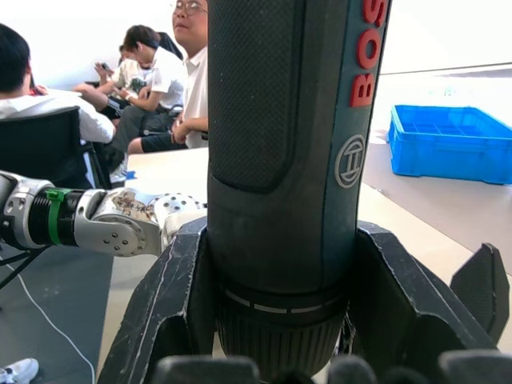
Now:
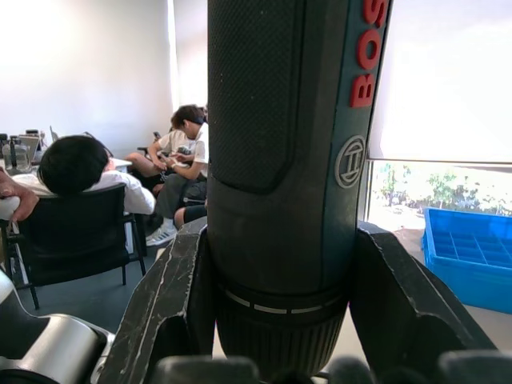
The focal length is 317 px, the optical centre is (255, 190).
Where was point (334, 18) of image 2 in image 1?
on the gripper
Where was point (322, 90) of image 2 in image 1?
on the gripper
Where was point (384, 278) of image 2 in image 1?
on the gripper
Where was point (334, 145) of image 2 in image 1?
on the gripper
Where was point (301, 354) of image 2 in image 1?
on the gripper
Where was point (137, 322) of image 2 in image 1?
on the gripper
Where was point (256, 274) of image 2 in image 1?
on the gripper
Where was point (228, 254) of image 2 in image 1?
on the gripper
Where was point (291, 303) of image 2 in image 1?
on the gripper
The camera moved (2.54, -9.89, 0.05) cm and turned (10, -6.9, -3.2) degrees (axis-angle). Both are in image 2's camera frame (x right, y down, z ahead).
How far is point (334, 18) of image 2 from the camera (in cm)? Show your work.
Match in image 1: it moves with the camera, so can't triangulate
Depth ≈ 5.4 cm
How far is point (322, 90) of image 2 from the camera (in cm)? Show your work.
Match in image 1: it moves with the camera, so can't triangulate
Depth ≈ 5.7 cm
